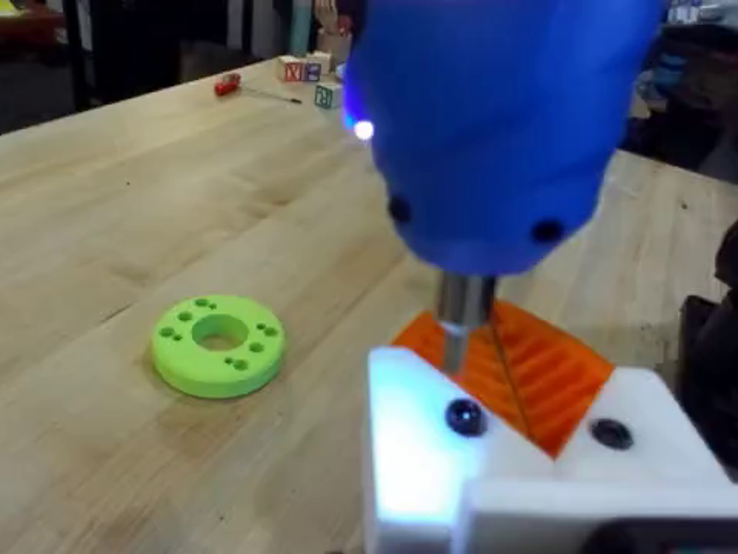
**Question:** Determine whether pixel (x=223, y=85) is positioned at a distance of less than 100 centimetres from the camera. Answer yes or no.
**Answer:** Yes

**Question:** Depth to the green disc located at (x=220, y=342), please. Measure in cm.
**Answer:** That's 39.3 centimetres.

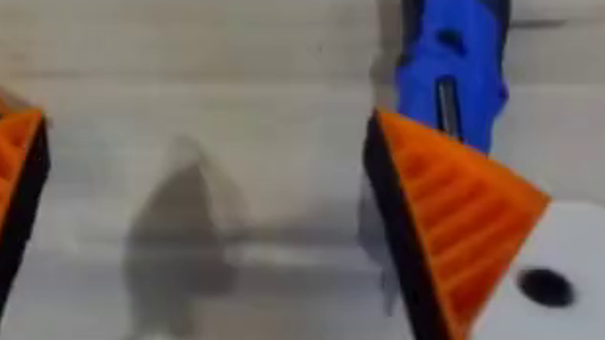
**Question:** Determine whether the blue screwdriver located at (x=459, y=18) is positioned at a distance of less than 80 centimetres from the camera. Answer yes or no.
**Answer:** Yes

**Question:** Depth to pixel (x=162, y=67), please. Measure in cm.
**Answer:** That's 38.7 centimetres.

